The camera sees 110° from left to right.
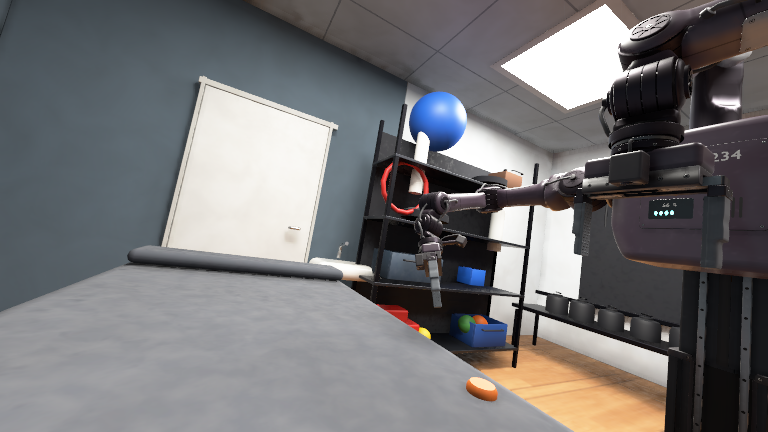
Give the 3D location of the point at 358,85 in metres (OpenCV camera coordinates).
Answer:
(-0.278, -1.424, 2.972)

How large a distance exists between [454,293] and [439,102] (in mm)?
1973

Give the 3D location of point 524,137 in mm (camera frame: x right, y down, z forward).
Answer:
(2167, -1211, 4201)

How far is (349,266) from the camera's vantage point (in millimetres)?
2340

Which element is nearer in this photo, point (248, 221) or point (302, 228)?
point (248, 221)

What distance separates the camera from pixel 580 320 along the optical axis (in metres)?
3.047

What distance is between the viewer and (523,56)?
2.566 metres

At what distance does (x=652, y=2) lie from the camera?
74.65 inches

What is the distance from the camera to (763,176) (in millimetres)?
449

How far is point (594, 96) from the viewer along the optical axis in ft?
9.728

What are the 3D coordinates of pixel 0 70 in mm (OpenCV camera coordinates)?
(-2529, -960, 1796)

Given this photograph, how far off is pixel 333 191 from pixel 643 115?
2.631 m

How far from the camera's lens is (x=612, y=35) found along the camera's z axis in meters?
2.191

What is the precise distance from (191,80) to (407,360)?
2794 mm

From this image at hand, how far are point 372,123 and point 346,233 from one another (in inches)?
49.56

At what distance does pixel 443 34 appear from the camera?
2.476 metres

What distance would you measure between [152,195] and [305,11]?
2.056m

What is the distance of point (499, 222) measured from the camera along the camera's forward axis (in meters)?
2.891

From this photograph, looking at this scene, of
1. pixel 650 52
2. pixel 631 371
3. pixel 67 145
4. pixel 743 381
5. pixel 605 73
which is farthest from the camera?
pixel 631 371

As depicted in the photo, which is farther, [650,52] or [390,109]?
[390,109]

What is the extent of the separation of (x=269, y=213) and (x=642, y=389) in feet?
13.593

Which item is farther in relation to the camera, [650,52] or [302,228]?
[302,228]

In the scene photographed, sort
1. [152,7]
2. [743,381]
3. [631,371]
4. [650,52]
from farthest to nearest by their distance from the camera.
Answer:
[631,371] → [152,7] → [743,381] → [650,52]
